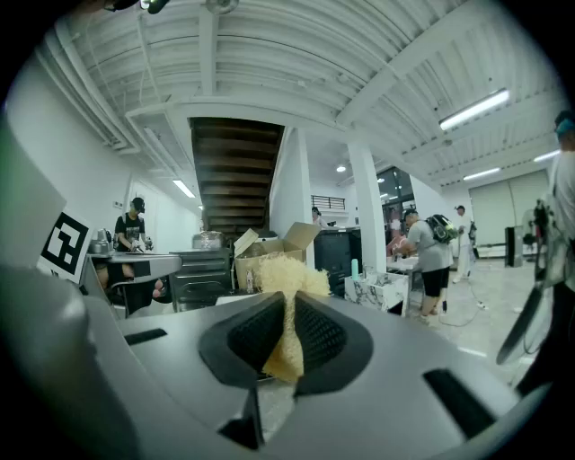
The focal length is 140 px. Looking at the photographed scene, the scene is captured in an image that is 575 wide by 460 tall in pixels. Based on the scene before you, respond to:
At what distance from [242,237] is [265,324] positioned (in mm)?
1432

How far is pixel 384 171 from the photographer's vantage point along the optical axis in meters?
4.102

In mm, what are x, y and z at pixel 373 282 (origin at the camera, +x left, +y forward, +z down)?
(-949, 1344, 619)

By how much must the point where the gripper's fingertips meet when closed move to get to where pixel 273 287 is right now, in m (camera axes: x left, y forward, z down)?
(0.007, 0.004, -0.002)

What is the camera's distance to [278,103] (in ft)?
3.915

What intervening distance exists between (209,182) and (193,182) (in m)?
1.754

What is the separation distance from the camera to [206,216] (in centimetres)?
241.5

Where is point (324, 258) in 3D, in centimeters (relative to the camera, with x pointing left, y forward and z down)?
(-41.2, 155.1, 35.5)

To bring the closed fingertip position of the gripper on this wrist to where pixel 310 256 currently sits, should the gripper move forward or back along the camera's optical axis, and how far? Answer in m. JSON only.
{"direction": "forward", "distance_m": 1.278}

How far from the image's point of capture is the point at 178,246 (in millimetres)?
2978

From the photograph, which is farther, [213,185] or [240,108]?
[213,185]

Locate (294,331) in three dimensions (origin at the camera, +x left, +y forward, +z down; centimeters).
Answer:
(-0.4, 10.0, 8.8)

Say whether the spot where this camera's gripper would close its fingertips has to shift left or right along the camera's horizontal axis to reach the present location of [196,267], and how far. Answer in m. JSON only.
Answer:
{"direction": "left", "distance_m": 0.745}

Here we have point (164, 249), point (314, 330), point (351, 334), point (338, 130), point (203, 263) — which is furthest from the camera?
point (164, 249)

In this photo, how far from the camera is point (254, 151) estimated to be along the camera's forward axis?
1800 mm

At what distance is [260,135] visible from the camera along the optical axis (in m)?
1.659

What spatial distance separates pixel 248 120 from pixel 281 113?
519 mm

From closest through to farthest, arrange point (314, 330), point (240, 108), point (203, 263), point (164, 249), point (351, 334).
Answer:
point (351, 334), point (314, 330), point (203, 263), point (240, 108), point (164, 249)

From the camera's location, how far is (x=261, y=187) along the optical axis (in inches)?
94.98

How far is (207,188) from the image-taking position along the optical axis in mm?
2086

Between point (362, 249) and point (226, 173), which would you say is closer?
point (362, 249)

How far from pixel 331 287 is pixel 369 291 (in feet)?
1.929

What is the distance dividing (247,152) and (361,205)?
5.809 feet

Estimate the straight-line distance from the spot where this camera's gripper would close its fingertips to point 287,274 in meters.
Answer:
0.015

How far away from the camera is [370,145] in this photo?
1.749m

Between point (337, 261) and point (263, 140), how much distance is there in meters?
1.966
